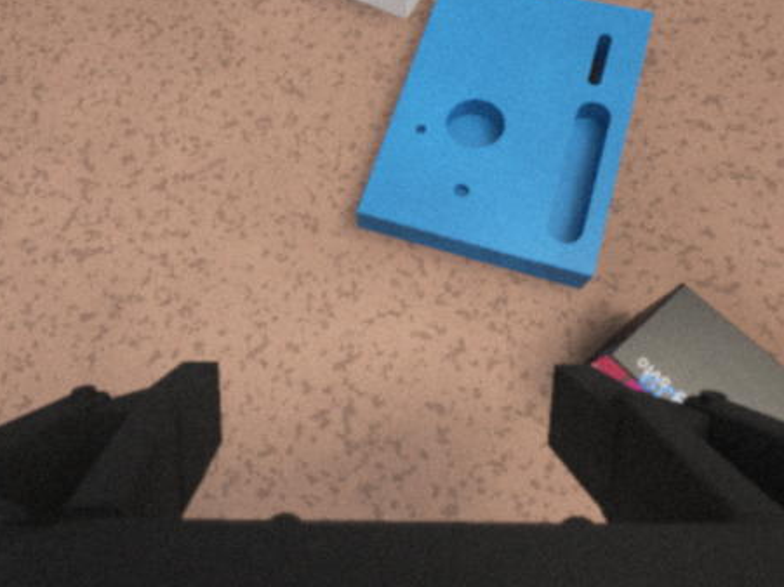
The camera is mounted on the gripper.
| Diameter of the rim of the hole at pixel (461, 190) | 0.2 in |
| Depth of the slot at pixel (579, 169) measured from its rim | 0.4 in |
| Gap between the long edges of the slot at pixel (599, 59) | 0.2 in |
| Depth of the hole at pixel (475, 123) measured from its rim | 0.4 in |
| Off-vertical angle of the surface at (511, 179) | 90 degrees |
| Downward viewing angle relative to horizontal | 71 degrees |
